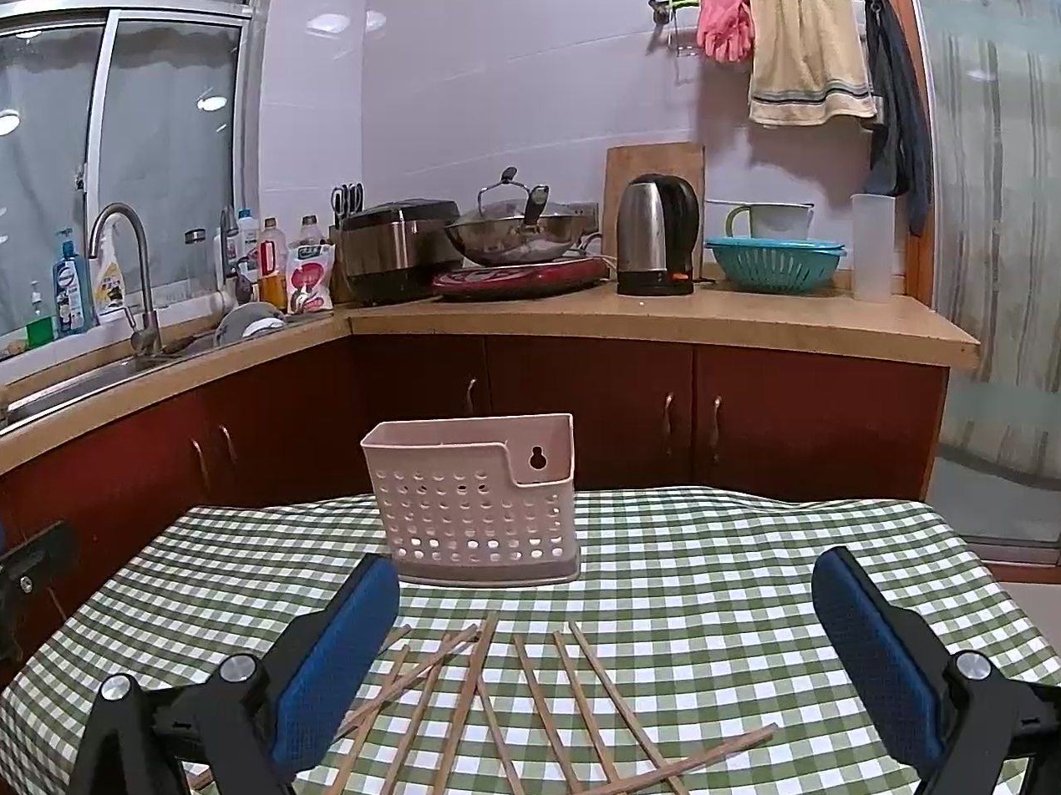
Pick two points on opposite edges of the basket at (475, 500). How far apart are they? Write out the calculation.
Actual size: about 15.7 cm
Edges: (466, 418), (474, 586)
Size in the image = sqrt((474 - 466)^2 + (586 - 418)^2) = 168 px
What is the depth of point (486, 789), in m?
0.248
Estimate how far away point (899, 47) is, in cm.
76.7
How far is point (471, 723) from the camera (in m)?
0.300
